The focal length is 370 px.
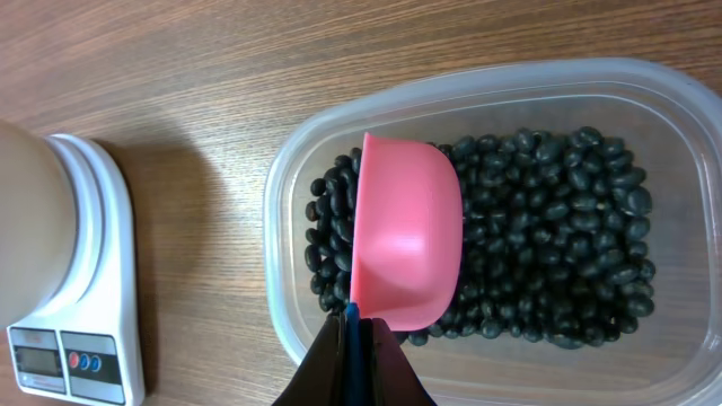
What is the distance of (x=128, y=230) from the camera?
0.908 ft

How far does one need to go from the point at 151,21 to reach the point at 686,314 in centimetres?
38.6

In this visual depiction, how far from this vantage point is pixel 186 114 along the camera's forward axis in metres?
0.273

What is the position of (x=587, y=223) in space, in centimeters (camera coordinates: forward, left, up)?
(14.4, -9.1, -0.9)

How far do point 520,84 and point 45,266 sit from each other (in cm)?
29.0

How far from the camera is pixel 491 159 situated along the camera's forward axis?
15.7 cm

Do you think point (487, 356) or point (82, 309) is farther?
point (82, 309)

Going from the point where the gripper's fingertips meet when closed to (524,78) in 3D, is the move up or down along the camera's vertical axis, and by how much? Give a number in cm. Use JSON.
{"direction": "up", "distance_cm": 7.5}

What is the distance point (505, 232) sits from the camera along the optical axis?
158mm

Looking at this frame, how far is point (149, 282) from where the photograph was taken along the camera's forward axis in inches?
11.24

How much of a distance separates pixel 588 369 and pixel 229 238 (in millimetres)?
223

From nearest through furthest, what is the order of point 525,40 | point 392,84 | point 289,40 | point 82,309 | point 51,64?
point 525,40 → point 392,84 → point 289,40 → point 82,309 → point 51,64

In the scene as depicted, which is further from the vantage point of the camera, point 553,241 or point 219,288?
point 219,288

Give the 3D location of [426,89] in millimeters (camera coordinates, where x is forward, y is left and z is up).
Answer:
(130, -25, 40)

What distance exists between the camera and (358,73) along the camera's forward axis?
0.220 metres

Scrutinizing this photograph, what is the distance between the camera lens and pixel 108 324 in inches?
10.63

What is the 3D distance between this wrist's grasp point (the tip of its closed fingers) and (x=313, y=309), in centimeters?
7.4

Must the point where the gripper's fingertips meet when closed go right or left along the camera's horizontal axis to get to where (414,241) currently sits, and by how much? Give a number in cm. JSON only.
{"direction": "right", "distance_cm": 1.9}

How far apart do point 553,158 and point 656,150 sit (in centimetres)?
5.7

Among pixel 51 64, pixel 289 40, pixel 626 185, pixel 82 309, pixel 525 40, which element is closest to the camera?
pixel 626 185

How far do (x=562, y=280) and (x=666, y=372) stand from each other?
2.72 inches

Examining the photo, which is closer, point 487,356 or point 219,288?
point 487,356

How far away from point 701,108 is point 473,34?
11.7 centimetres

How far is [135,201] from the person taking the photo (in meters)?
0.293

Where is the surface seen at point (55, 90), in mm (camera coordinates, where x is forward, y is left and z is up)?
(336, 280, 104)

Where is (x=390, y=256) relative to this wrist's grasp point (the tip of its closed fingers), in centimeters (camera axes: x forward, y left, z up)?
(2.6, -1.1, 1.7)

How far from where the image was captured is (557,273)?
150 millimetres
